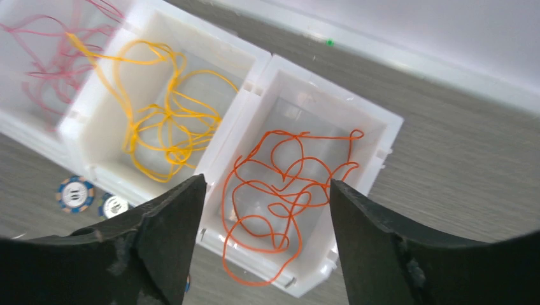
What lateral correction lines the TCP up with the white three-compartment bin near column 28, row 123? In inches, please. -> That's 9.2 in to the left.
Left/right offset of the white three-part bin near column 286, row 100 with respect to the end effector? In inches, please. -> It comes to 0.7 in to the right.
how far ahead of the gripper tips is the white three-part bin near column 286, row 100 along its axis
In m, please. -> It's 0.149 m.
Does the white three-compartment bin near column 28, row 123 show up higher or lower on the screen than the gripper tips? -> The white three-compartment bin near column 28, row 123 is higher in the picture.
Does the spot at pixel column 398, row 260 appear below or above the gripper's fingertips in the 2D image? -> The spot at pixel column 398, row 260 appears below the gripper's fingertips in the 2D image.
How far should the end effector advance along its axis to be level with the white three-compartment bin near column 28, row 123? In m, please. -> I'd say 0.107 m.
